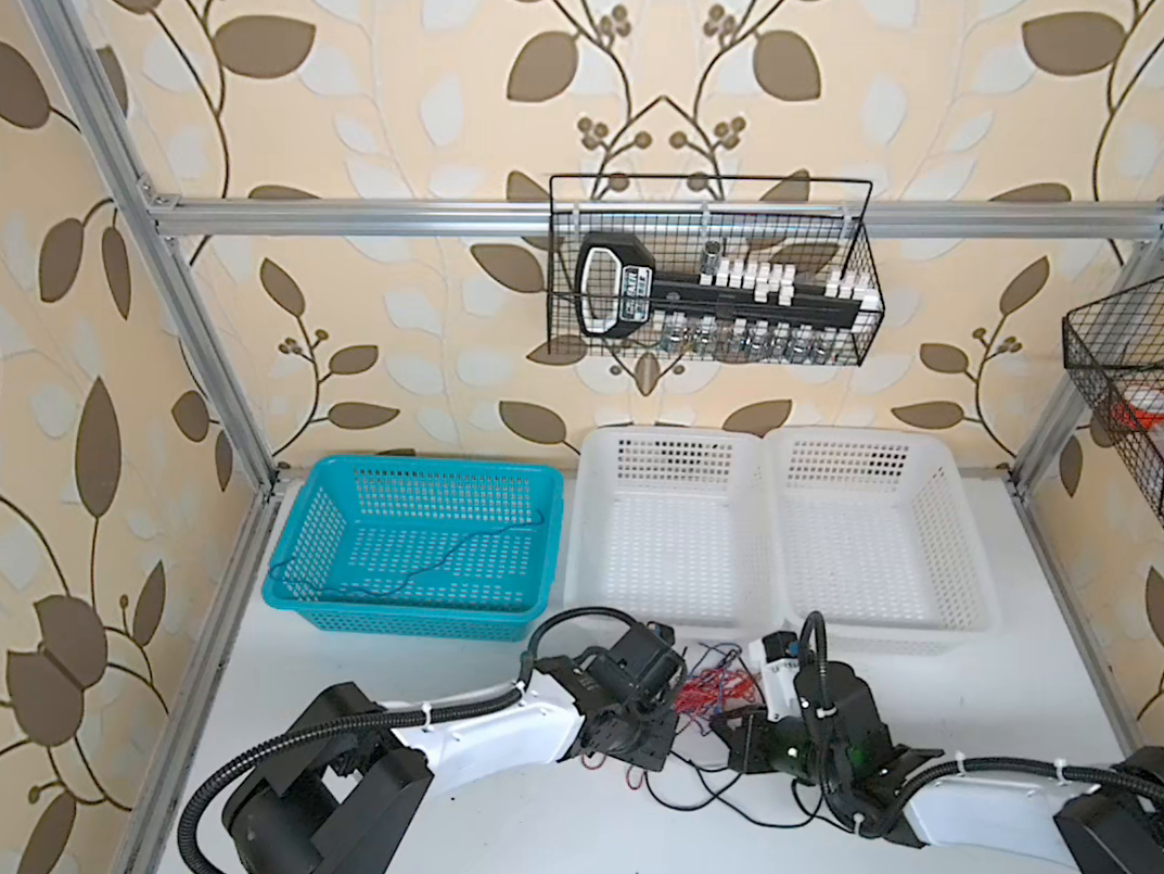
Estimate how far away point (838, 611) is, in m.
1.05
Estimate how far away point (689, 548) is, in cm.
113.3
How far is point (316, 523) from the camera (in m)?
1.08
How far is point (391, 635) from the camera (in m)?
1.02
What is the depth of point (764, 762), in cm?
81.7
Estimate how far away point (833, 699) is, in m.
0.70
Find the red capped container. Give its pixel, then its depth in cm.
(1138, 408), 81.6 cm
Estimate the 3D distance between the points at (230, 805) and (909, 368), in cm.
99.3
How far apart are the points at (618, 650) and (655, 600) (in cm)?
36.0
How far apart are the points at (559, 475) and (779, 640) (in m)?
0.40
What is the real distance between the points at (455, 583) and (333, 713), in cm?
60.0
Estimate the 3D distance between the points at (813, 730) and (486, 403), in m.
0.68
